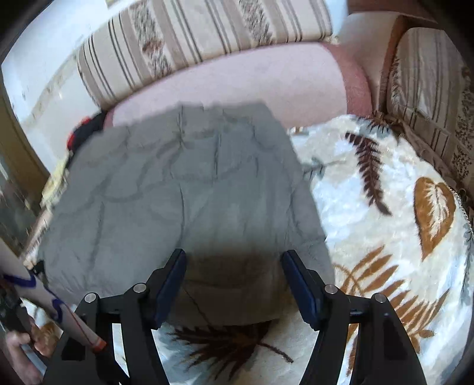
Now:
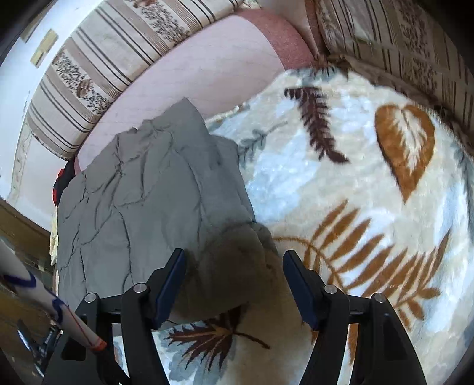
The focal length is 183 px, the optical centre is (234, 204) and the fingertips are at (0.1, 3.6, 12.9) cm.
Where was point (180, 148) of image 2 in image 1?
[269, 146]
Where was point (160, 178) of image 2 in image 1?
[240, 166]
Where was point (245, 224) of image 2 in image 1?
[322, 239]
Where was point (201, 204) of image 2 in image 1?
[290, 209]
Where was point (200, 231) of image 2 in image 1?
[288, 232]
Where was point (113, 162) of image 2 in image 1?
[172, 128]
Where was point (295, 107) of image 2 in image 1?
[353, 151]
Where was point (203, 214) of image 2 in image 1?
[291, 219]
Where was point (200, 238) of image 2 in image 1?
[289, 239]
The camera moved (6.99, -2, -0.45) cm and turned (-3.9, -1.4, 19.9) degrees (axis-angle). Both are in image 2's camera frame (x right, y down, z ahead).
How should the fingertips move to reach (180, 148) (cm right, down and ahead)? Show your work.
Match in image 1: (269, 146)
Lens distortion: small
Without the rotation = (269, 146) rotated by (3.9, 1.4, -19.9) degrees = (250, 122)
Parallax in x = 250 - 180 = 70 px
Pixels from centre = 250 - 234 = 16 px
Depth = (focal length * move right - pixels from centre * move ahead) / parallax = (183 * 6.99 - 16 * (-0.45)) / 70 = (1279.17 - (-7.2)) / 70 = 1286.37 / 70 = 18.4 cm
Right of the camera ≈ -5.8 cm
Down from the camera ≈ -6.0 cm
From the fingertips = (right, down, depth) - fingertips = (-5.8, -6.0, 18.4) - (0.1, 3.6, 12.9) = (-5.9, -9.6, 5.5) cm
If I closed now, would that point be between the fingertips? no
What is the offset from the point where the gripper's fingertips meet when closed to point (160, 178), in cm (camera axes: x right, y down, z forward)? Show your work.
Match in image 1: (240, 166)
Lens distortion: too large to triangulate
Estimated depth ≈ 17.5 cm
Right of the camera ≈ -7.7 cm
Down from the camera ≈ -2.6 cm
From the fingertips = (right, down, depth) - fingertips = (-7.7, -2.6, 17.5) - (0.1, 3.6, 12.9) = (-7.8, -6.2, 4.6) cm
If I closed now, would that point be between the fingertips? no
